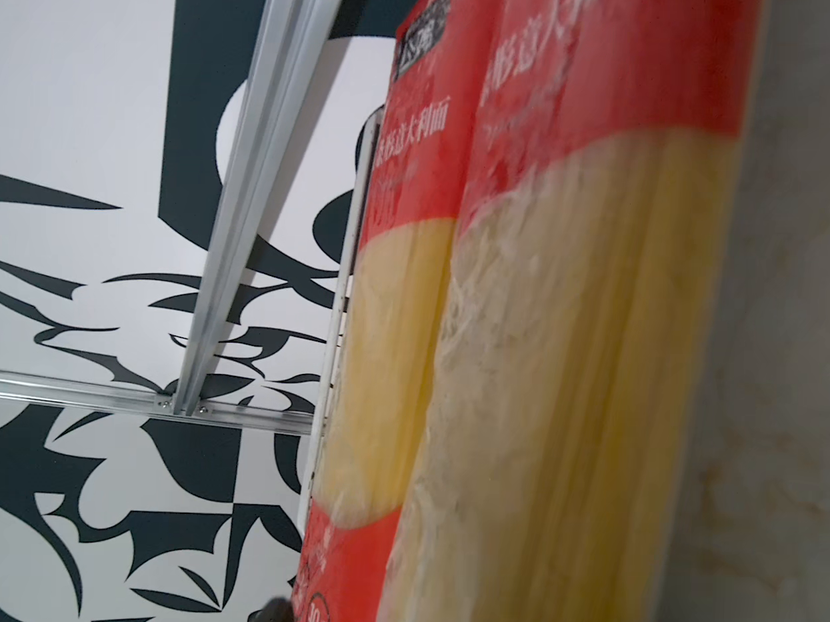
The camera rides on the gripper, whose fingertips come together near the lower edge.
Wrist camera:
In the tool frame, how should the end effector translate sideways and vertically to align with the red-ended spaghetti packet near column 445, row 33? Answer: right by 0.8 cm and up by 11.5 cm
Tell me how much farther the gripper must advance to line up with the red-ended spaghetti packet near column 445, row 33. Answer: 14.0 cm
